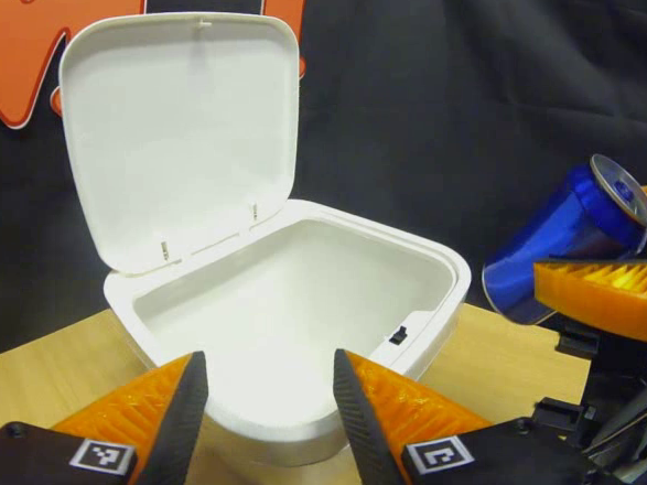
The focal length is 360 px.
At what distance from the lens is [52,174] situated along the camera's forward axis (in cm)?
35.5

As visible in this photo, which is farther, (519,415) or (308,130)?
(308,130)

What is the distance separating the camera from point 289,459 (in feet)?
0.47

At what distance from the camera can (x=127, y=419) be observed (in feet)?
0.27

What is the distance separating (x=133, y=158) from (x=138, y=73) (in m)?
0.06

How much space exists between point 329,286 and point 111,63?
283mm

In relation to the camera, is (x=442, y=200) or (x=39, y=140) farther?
(x=442, y=200)

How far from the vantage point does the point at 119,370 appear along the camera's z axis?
0.46 metres

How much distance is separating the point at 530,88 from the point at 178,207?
0.66m

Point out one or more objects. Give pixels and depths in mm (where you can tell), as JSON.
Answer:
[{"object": "blue pop can", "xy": [563, 238]}, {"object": "wooden table", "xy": [1, 387], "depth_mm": 350}, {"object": "white desktop bin", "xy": [290, 322], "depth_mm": 392}]

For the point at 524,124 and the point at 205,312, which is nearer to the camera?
the point at 205,312

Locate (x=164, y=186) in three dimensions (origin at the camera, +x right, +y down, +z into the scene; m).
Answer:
(-0.110, -0.043, 0.225)

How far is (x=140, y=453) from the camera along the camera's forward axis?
0.221ft

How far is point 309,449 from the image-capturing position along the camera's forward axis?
5.50 inches

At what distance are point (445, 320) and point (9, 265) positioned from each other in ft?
1.76

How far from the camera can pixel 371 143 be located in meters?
0.76

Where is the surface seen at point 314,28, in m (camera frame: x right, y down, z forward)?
(0.000, -0.462, 0.561)

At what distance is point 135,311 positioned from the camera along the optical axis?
0.22 meters
